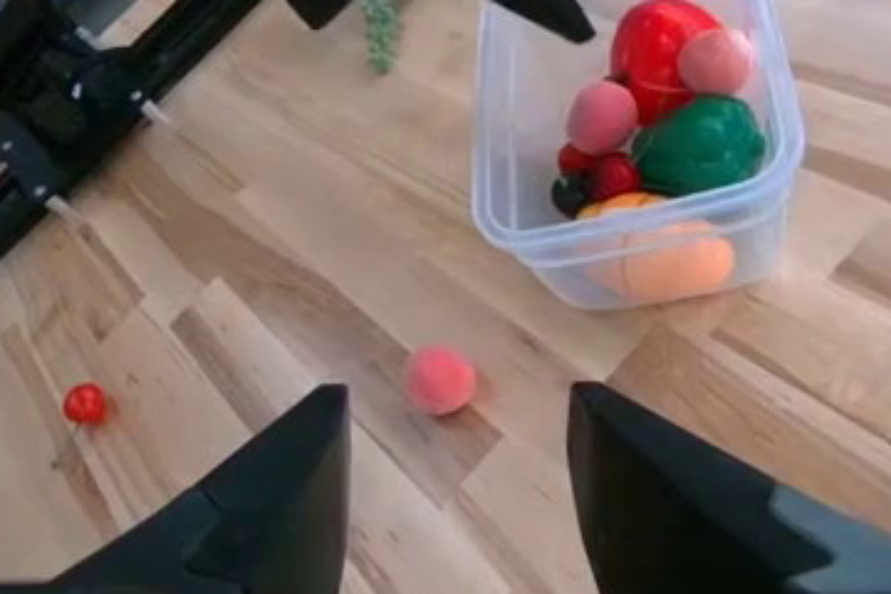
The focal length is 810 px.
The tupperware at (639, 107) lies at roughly 38 cm from the camera.
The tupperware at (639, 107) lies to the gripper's right.
